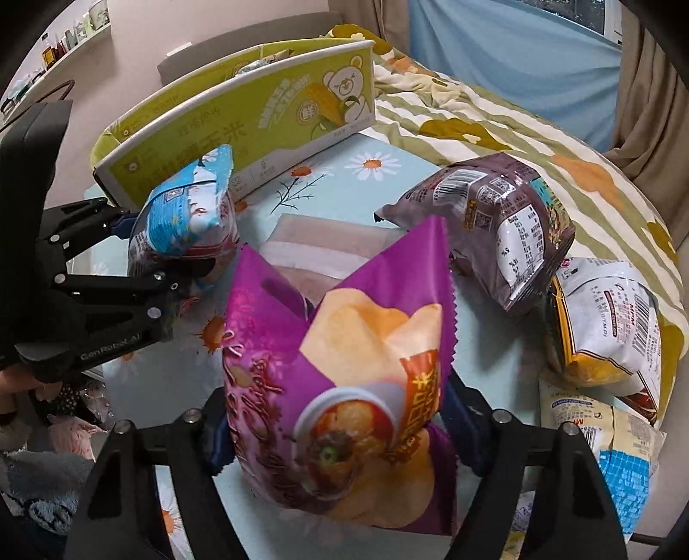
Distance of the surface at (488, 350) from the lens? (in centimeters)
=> 14.7 centimeters
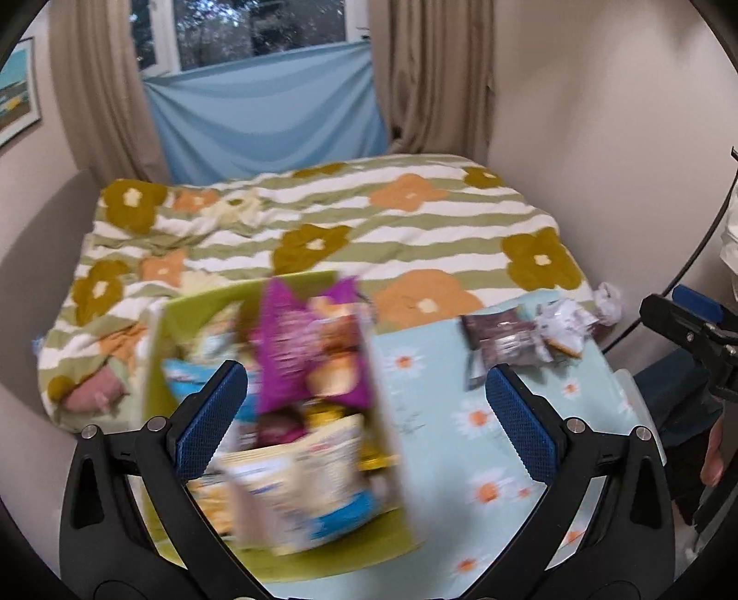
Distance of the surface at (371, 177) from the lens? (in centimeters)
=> 106.7 centimeters
